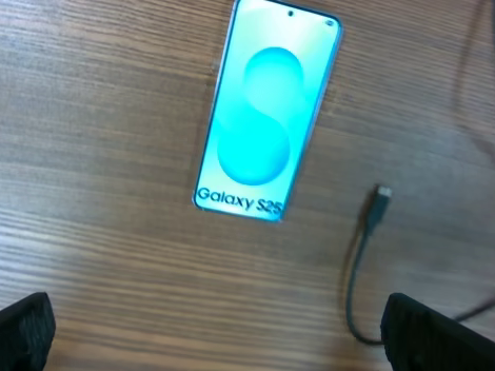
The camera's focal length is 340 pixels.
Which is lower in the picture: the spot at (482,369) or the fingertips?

In the picture, the spot at (482,369) appears lower than the fingertips.

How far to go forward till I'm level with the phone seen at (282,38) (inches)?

6.5 in or so.

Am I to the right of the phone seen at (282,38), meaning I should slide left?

No

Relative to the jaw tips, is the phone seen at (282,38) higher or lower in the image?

The phone seen at (282,38) is higher in the image.

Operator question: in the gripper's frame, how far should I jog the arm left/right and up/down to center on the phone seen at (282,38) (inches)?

Move 1.5 in to the right and 2.5 in up.

